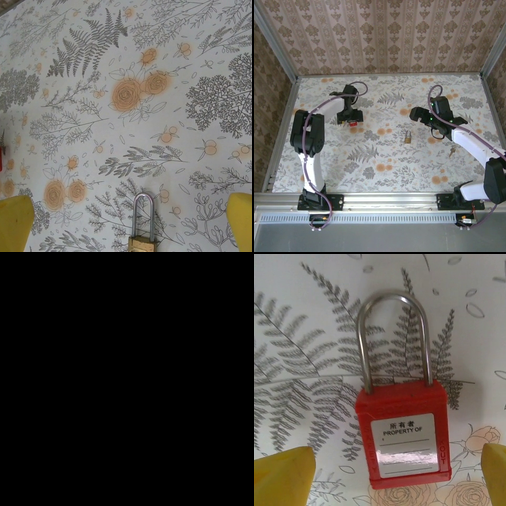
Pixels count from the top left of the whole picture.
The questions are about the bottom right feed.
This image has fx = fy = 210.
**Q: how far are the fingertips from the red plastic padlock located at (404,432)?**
1.3 centimeters.

